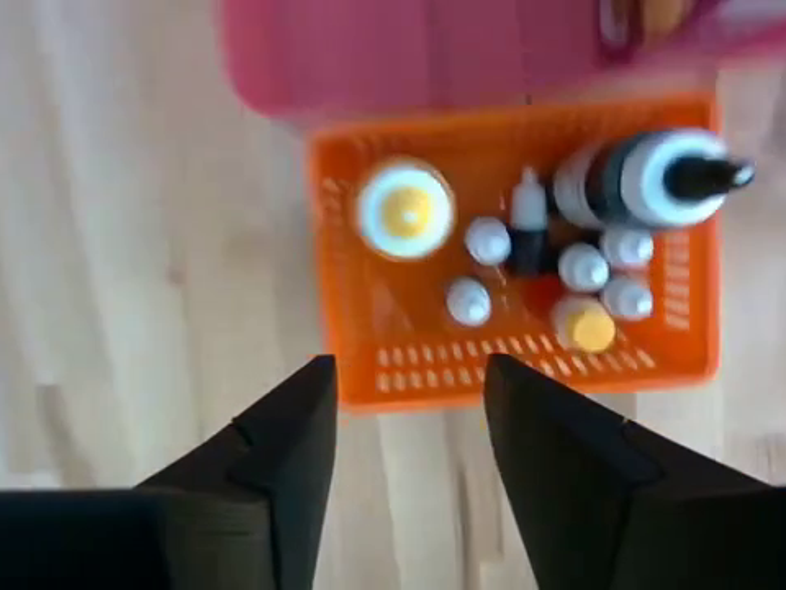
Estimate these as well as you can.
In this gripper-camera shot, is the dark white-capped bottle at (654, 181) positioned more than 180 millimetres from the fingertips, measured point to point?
no
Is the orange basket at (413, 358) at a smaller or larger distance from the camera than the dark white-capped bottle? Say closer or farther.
farther
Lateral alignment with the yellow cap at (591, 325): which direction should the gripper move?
right
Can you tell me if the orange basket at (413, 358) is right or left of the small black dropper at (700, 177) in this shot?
left
